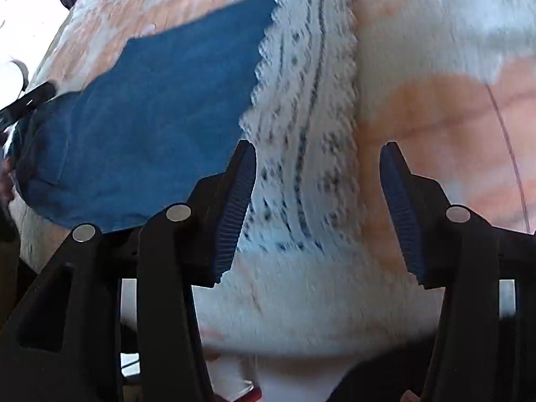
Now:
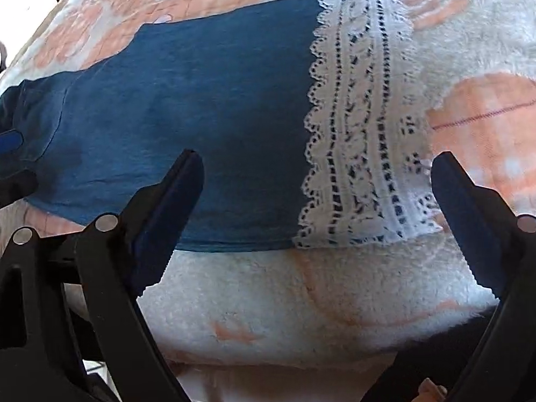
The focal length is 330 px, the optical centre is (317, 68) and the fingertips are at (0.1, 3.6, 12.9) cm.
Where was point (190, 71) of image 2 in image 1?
[163, 83]
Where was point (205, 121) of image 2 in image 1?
[173, 135]
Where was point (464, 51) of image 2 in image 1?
[409, 48]
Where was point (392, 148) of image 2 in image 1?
[308, 161]
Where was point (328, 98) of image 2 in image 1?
[266, 104]
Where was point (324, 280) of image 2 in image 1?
[262, 287]
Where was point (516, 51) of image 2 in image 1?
[469, 43]
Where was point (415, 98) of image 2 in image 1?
[341, 106]
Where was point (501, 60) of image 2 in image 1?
[449, 57]
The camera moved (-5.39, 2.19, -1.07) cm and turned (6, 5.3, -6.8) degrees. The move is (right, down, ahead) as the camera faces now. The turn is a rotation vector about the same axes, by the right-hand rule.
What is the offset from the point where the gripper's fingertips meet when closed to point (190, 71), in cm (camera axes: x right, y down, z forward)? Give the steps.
In image 1: (163, 83)
Lens distortion: too large to triangulate
Estimated depth ≈ 26.1 cm
Right of the camera ≈ -10.6 cm
Down from the camera ≈ 0.2 cm
Offset = (right, down, depth) − fingertips = (-10.6, 0.2, 26.1) − (0.1, 3.6, 12.9) = (-10.7, -3.4, 13.2) cm
If I closed now, would that point be between the fingertips? no
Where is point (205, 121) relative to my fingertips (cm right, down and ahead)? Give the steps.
In image 1: (173, 135)
Lens distortion: too large to triangulate
Estimated depth ≈ 21.5 cm
Right of the camera ≈ -7.7 cm
Down from the camera ≈ 3.6 cm
Offset = (right, down, depth) − fingertips = (-7.7, 3.6, 21.5) − (0.1, 3.6, 12.9) = (-7.8, 0.0, 8.6) cm
If I closed now, would that point be between the fingertips? no
